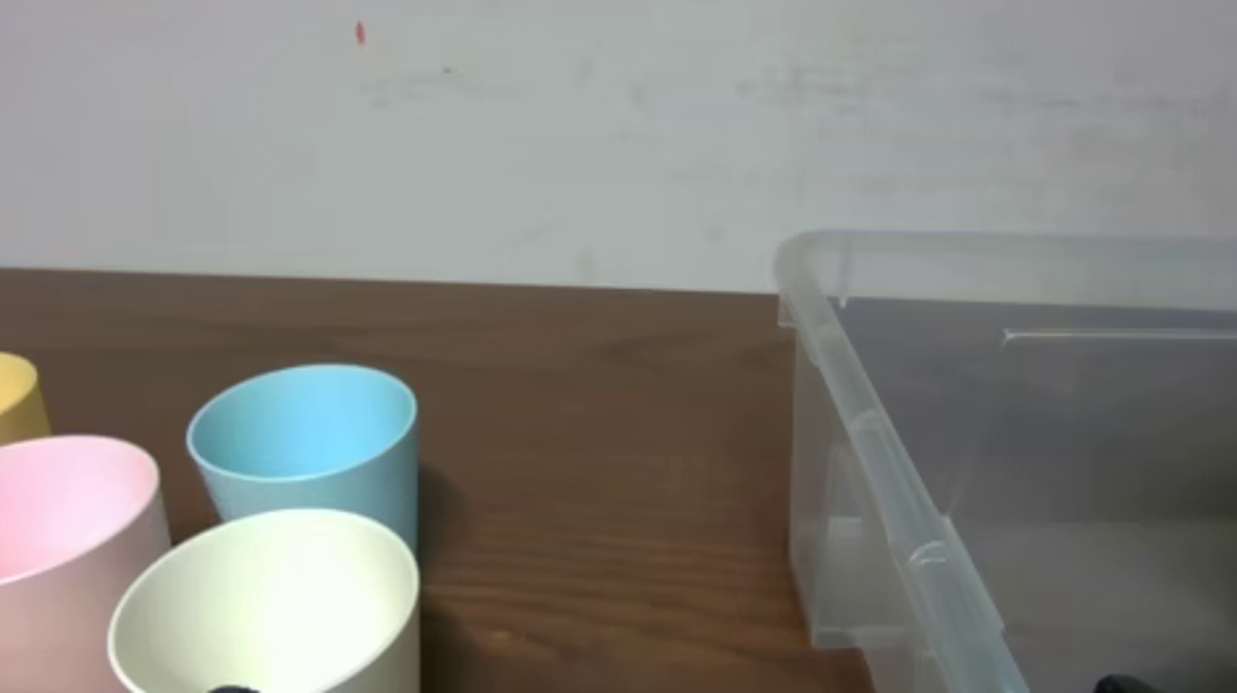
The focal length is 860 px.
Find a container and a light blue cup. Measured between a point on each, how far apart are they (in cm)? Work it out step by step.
Container: at (1057, 384), depth ≈ 35.5 cm
Light blue cup: at (303, 437), depth ≈ 33.8 cm
Offset in the image plane ≈ 30.8 cm
Depth offset = 35.5 - 33.8 = 1.7 cm
Total distance = √(offset in the image plane² + depth offset²) = √(30.8² + 1.7²) = 30.8 cm
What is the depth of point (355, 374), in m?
0.33
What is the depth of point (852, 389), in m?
0.23
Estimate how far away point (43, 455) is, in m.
0.28
